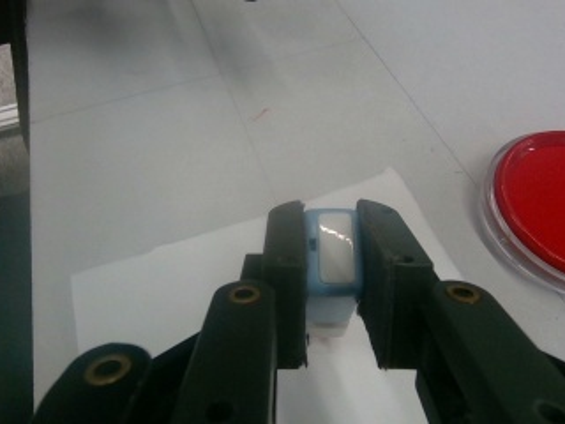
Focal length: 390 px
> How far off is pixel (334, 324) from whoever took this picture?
about 10.8cm
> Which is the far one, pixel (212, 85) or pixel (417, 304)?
pixel (212, 85)
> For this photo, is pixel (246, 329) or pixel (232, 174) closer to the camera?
pixel (246, 329)
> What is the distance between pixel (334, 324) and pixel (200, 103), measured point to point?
about 15.1cm
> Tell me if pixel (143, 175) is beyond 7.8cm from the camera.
yes
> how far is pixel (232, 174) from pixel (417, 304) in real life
about 12.9cm
